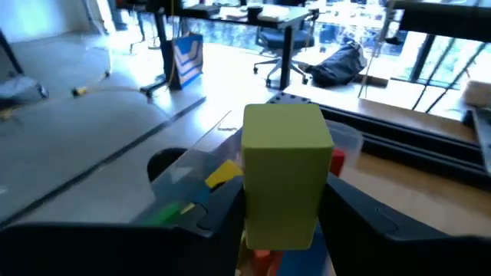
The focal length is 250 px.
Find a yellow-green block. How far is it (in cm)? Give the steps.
Location: (283, 180)
Edge pixels: (244, 176), (327, 178)
Span in the image = √((327 − 244)² + (178 − 176)²) = 83 px
Physical span ≈ 2.8 cm
Depth = focal length × physical span / span in the image = 250 × 2.8 / 83 = 8.4 cm
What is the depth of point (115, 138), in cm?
183.8
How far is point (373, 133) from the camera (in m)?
0.373
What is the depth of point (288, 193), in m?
0.089
